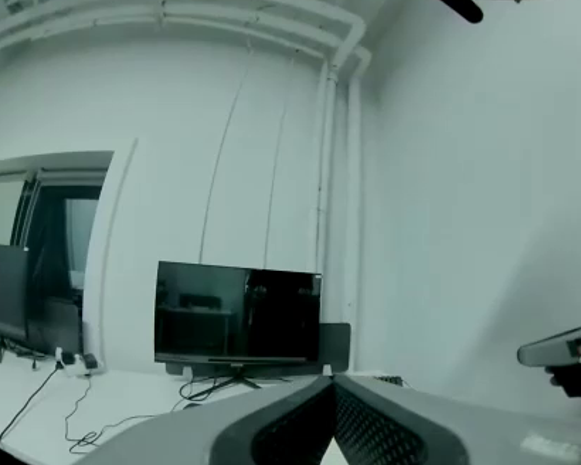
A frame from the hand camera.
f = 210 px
Compute the norm of the vector from the monitor @ x=235, y=316 to the spot at x=461, y=294. In cm, please.
Answer:
About 87.7 cm.
Which is further off, the monitor @ x=235, y=316 or the spot at x=363, y=433?
Answer:
The monitor @ x=235, y=316.
distance camera the spot at x=241, y=203
In cm, please.
Answer:
About 111.0 cm.
What's the range from the camera to the spot at x=298, y=409 (cm)?
Answer:
About 6.5 cm.
